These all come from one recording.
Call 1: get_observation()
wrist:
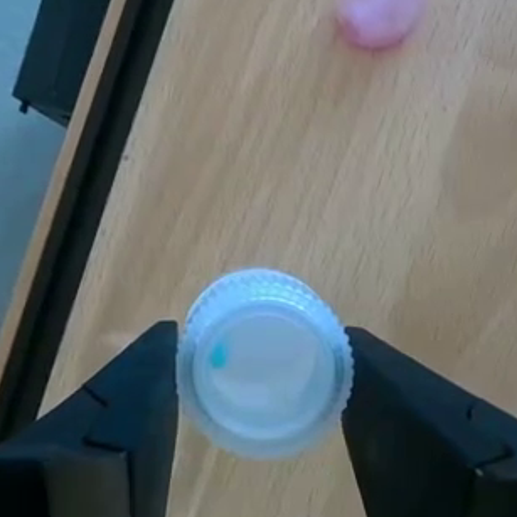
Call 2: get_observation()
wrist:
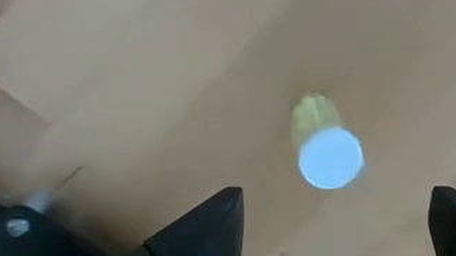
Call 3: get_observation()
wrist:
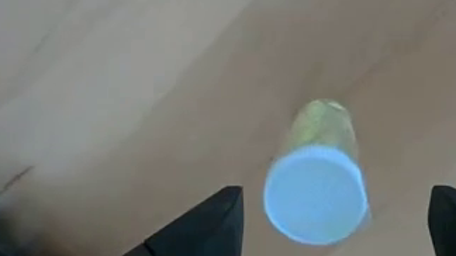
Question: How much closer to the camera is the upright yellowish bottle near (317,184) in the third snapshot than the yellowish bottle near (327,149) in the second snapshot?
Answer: 0.074 meters

